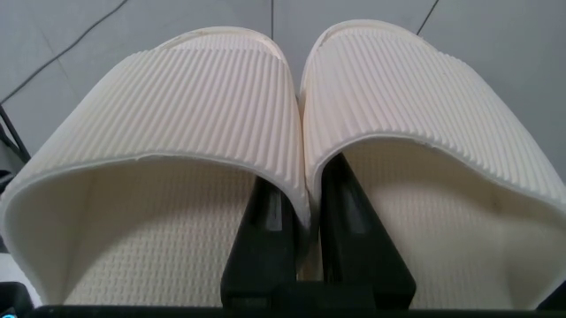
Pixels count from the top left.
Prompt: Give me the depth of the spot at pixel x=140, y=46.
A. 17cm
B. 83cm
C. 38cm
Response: B

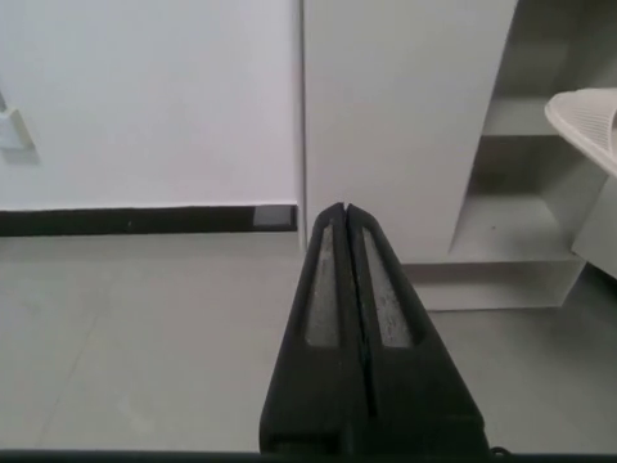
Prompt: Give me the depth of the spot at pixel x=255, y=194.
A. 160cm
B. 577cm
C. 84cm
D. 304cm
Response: C

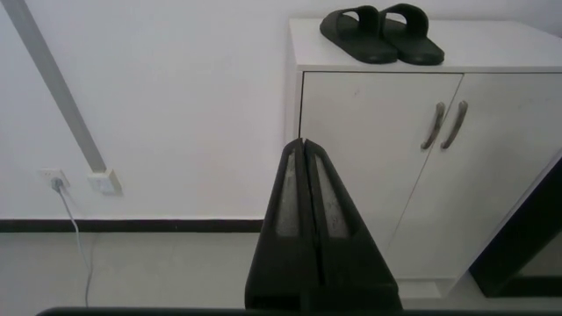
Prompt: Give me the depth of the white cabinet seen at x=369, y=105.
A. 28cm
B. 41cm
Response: B

